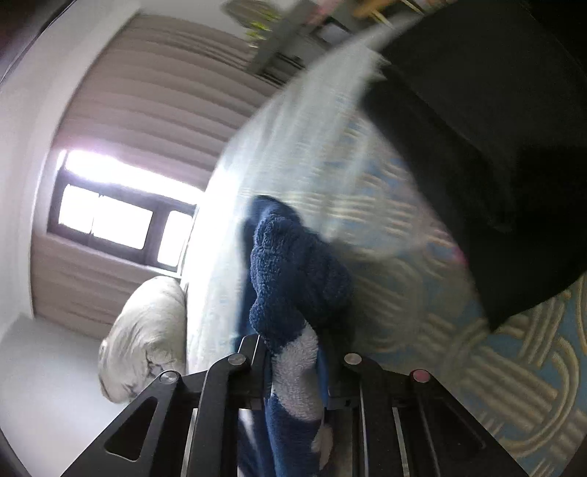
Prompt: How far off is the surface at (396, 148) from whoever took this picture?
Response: about 16.1 cm

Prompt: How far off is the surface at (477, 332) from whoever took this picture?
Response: about 8.2 cm

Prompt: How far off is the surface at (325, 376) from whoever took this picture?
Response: about 7.4 cm

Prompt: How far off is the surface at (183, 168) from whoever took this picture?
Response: about 154.0 cm

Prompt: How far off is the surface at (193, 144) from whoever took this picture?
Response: about 151.9 cm

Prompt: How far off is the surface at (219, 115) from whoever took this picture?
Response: about 154.9 cm

